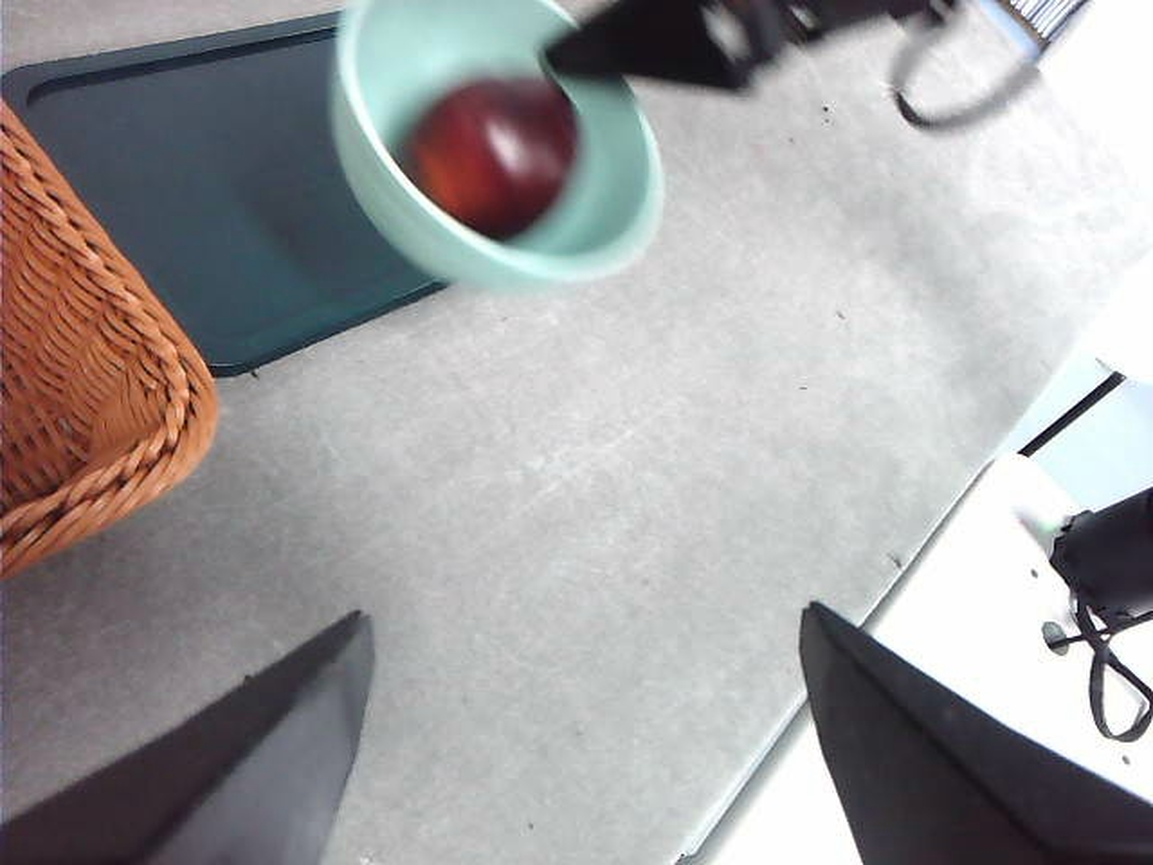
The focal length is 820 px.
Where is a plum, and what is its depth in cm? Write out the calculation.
Location: (499, 146)
Edges: (445, 94), (553, 202)
Size in pixels = sqrt((553 - 445)^2 + (202 - 94)^2) = 153 px
Physical size ≈ 5.9 cm
Depth = focal length * physical size / size in pixels = 820 * 5.9 / 153 = 31.6 cm
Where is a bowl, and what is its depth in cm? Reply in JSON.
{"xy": [595, 235], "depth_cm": 33.5}
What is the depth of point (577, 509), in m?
0.371
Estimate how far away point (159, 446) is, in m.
0.246
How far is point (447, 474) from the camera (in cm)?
35.2
